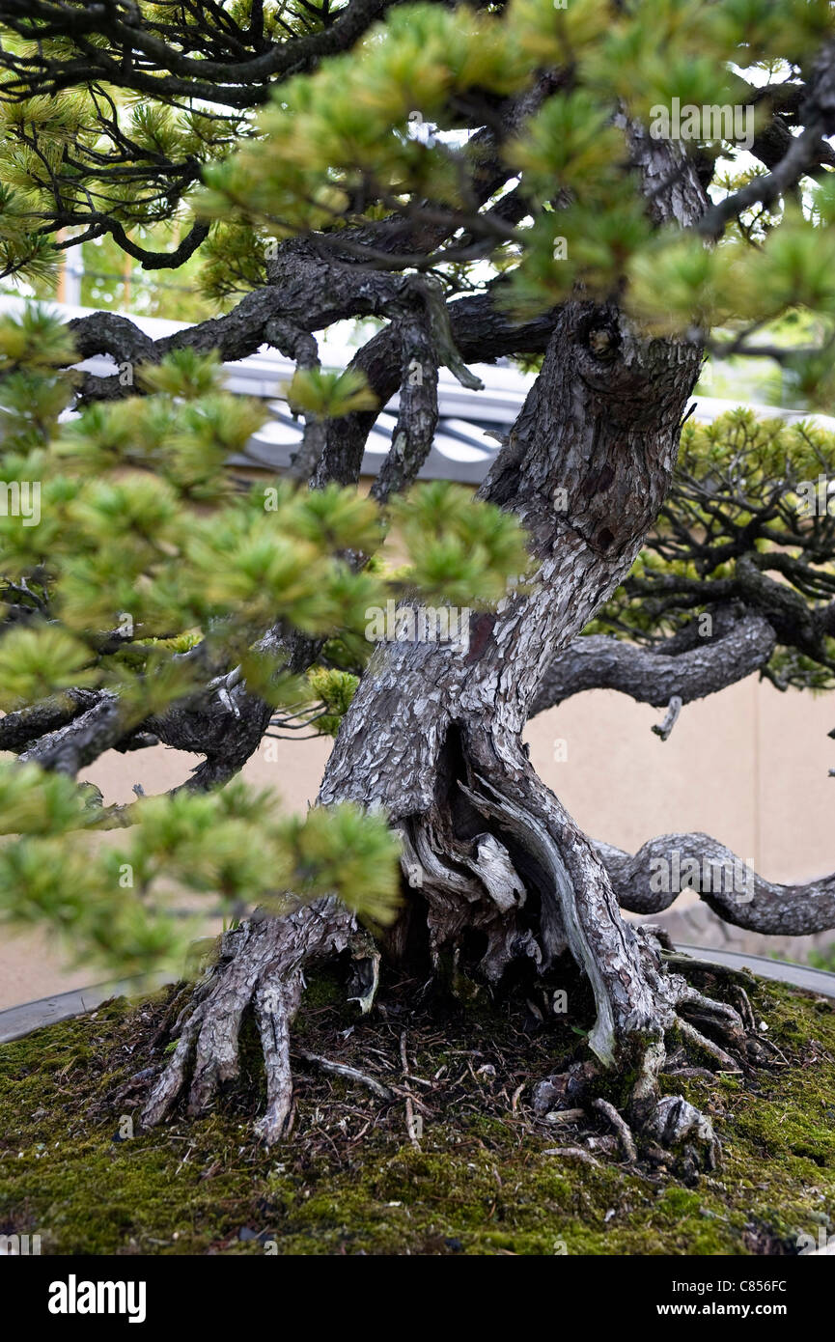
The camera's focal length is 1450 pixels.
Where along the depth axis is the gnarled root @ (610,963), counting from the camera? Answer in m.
Approximately 0.694 m.
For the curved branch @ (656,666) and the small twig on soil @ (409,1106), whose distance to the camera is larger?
The curved branch sits farther back.
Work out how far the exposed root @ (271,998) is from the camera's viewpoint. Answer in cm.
That's 68.2 cm.
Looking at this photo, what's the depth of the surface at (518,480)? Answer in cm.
Roughly 73.7 cm.
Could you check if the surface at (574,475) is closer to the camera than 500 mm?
no
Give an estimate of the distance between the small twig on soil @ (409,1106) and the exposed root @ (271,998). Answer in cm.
About 8.2 cm apart.
